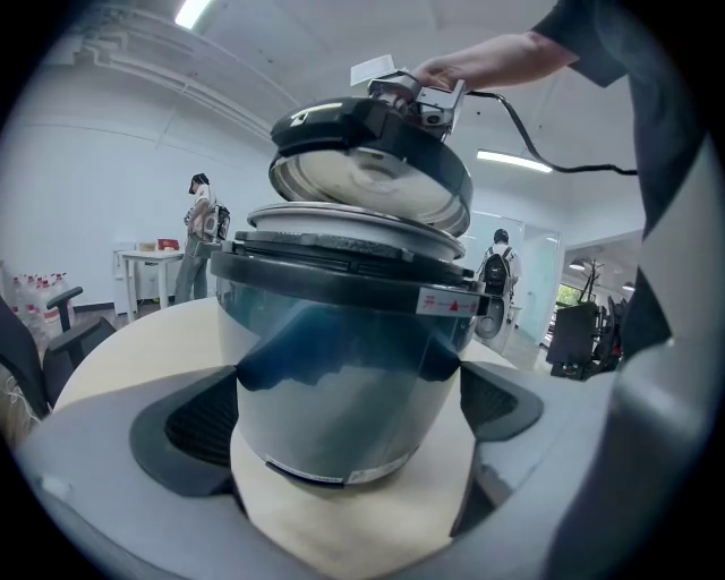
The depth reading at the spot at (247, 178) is 2.38 meters.
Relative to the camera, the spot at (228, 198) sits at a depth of 2.20 meters.
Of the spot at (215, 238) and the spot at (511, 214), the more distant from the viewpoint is the spot at (511, 214).
